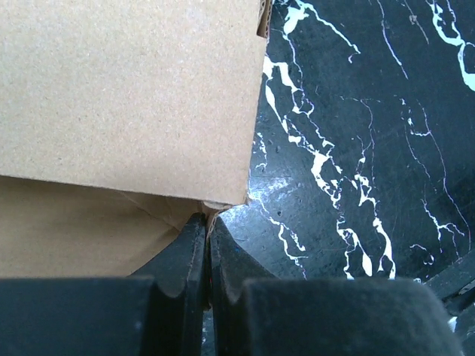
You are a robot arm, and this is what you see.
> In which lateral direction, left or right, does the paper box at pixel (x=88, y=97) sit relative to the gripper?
Pretty sure it's left.
